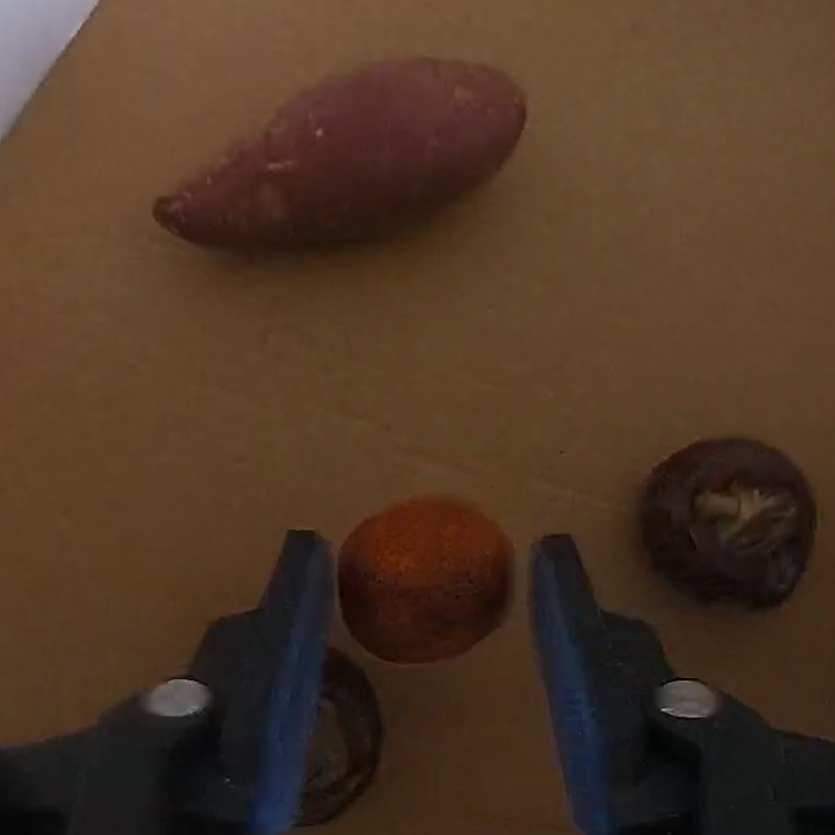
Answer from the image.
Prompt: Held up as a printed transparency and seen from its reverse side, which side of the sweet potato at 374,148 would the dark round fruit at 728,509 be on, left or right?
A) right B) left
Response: B

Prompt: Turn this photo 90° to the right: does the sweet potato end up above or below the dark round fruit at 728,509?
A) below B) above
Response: B

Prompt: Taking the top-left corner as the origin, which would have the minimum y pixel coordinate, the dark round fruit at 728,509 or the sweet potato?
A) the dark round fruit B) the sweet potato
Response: B

